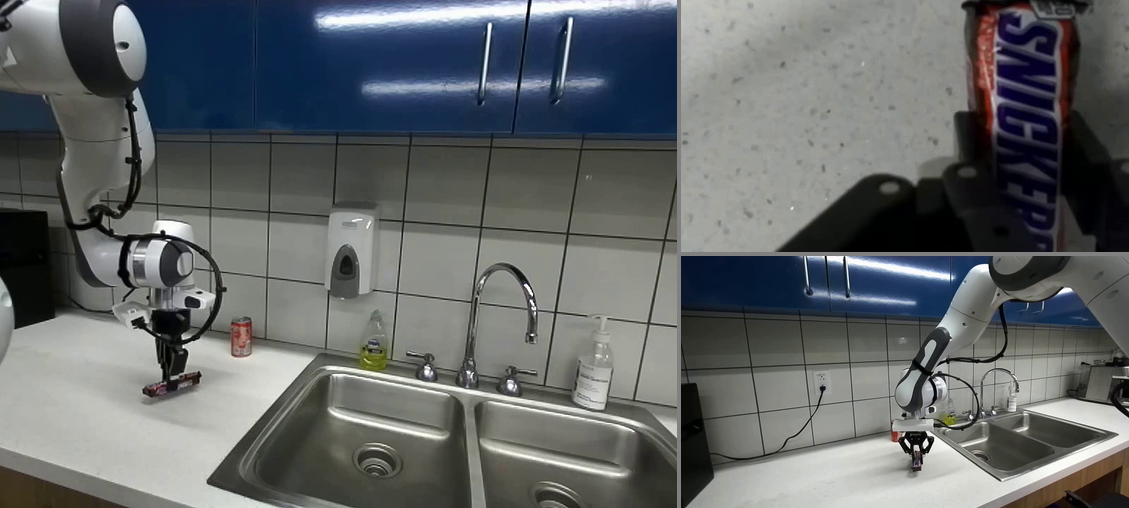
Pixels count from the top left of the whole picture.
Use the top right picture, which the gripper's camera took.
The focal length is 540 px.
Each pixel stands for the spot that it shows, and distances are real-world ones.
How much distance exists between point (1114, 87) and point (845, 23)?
0.099 m

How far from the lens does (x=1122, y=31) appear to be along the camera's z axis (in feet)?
0.601

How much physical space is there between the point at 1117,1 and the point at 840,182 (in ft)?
0.397

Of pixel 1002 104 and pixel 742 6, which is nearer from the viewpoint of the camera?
pixel 1002 104

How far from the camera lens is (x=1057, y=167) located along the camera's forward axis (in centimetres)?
14.8

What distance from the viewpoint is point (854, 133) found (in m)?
0.204

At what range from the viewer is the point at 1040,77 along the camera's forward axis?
5.65 inches

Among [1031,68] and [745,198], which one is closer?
[1031,68]

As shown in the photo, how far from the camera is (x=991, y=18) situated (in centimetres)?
14.4

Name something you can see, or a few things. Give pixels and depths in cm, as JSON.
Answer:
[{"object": "snack bar", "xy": [1025, 73], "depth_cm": 14.4}]

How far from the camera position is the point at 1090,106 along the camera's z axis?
0.635 ft

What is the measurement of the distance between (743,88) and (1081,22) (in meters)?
0.124

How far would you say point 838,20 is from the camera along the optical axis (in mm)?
189

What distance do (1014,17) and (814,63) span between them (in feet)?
0.270

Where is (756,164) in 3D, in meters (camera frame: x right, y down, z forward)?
(-0.057, 0.014, 0.211)

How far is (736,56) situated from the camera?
0.196 meters

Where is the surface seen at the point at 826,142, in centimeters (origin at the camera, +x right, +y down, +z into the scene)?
(-3.0, 0.6, 20.6)

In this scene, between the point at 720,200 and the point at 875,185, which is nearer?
the point at 875,185
